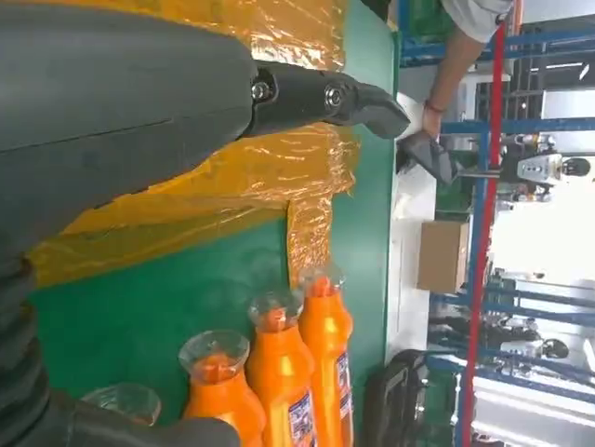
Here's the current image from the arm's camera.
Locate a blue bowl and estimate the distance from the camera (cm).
No blue bowl in view
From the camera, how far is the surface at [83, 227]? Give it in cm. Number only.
27.4
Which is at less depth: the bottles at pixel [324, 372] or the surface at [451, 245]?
bottles at pixel [324, 372]
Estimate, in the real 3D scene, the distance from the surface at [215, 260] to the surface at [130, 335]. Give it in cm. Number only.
10.6
